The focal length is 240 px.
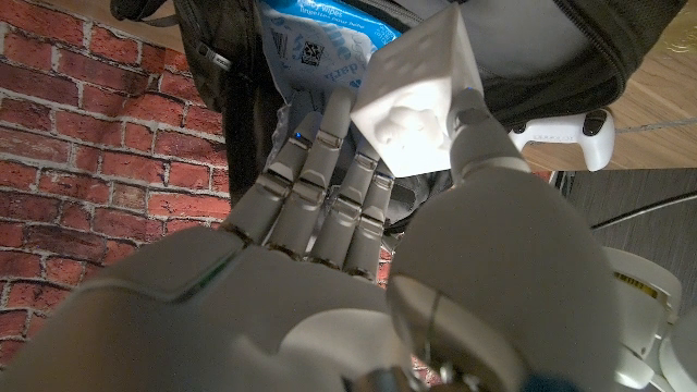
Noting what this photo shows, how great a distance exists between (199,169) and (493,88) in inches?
26.35

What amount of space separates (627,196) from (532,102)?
2135 millimetres

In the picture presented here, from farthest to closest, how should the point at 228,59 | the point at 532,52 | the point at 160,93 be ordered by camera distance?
the point at 160,93, the point at 228,59, the point at 532,52

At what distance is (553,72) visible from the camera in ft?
0.629

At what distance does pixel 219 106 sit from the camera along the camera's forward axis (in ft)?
1.047

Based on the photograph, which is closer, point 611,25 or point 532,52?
point 611,25

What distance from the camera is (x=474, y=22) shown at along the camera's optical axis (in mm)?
178

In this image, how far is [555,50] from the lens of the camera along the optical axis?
0.564 ft

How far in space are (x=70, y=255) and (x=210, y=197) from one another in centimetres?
36.9

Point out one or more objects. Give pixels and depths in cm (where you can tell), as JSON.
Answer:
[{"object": "blue-and-white printed pouch", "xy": [326, 39], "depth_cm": 24.5}, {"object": "white package", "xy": [419, 93]}]

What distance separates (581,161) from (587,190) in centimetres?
164.5

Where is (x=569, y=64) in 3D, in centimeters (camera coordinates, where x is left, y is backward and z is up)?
(-16.1, -18.0, 9.6)

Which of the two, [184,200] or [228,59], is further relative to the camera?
[184,200]

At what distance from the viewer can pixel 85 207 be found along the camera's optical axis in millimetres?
621

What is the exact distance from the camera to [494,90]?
26.3 centimetres

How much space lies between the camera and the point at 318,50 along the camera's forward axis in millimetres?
255

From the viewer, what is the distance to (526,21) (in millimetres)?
158

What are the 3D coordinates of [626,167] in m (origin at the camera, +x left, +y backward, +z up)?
(-0.620, -0.547, 0.078)
